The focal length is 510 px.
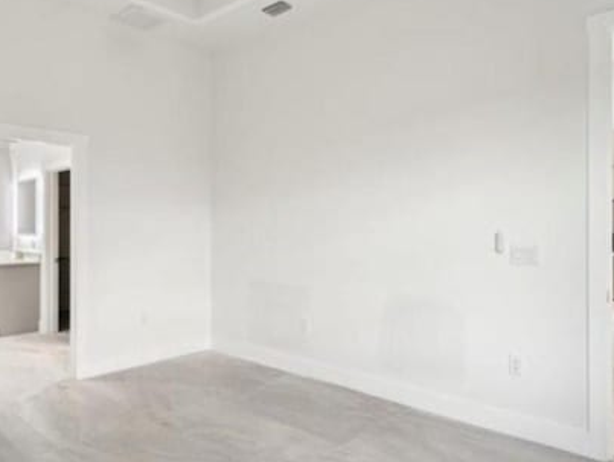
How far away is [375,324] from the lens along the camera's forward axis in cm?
425

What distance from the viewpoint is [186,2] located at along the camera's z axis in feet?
15.3

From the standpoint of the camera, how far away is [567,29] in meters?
3.24

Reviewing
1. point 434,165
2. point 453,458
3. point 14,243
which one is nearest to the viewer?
point 453,458

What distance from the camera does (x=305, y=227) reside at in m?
4.78

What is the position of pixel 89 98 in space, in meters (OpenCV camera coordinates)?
(-2.01, -1.22, 4.58)

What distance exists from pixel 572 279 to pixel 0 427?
12.8 ft

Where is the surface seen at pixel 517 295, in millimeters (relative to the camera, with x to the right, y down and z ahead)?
(1402, 427, 3462)

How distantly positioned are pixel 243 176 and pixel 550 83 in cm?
305

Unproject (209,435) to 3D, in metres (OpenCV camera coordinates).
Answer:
(-0.65, 1.35, 3.38)

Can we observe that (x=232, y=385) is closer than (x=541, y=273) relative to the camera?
No

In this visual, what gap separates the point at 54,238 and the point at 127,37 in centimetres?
274

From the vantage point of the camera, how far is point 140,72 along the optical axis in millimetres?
4981

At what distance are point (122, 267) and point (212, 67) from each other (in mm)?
2430

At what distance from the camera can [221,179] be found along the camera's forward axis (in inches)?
219

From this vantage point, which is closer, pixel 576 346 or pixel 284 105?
pixel 576 346

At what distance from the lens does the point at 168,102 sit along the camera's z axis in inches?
206

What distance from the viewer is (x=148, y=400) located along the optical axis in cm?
401

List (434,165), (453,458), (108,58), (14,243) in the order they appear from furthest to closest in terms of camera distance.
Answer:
(14,243)
(108,58)
(434,165)
(453,458)

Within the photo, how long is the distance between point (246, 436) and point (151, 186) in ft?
9.08

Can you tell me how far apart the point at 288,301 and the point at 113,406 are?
5.91 feet

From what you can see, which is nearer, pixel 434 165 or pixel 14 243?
pixel 434 165

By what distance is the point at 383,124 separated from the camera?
419 cm
